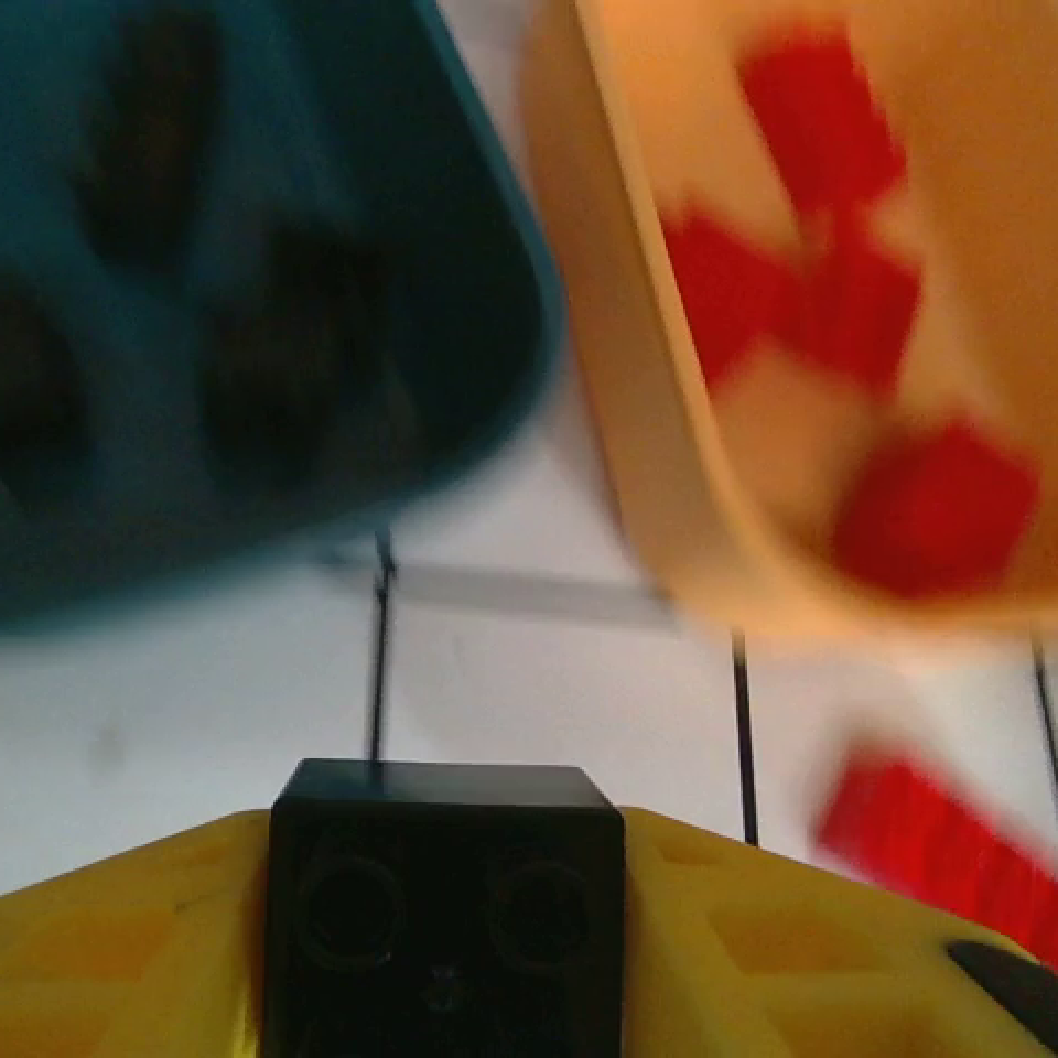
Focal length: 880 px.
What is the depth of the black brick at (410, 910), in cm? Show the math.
True size ≈ 3.1 cm
Opposite edges: (266, 907), (625, 916)
Apparent size = √((625 − 266)² + (916 − 907)²) = 359 px
Distance = focal length × true size / apparent size = 880 × 3.1 / 359 = 7.6 cm
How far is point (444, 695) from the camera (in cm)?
21.8
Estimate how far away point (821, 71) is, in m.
0.285
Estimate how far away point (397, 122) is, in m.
0.220
